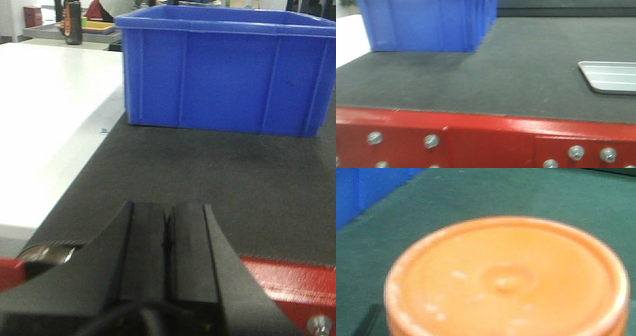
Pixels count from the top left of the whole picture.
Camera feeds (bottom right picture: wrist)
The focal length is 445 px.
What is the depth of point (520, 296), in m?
0.077
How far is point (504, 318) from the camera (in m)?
0.073
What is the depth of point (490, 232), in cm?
9.6
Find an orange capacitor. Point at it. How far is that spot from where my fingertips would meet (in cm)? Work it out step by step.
Where the fingertips would meet: at (503, 319), depth: about 12.0 cm
Orange capacitor: at (508, 323), depth: about 7.1 cm
Ahead = object depth - fingertip depth = 7.1 - 12.0 = -4.9 cm
Right of the fingertips: about 0.1 cm
Down from the fingertips: about -1.2 cm
Straight-line distance = sqrt(ahead^2 + right^2 + down^2) = sqrt((-4.9)^2 + 0.1^2 + (-1.2)^2) = 5.0 cm
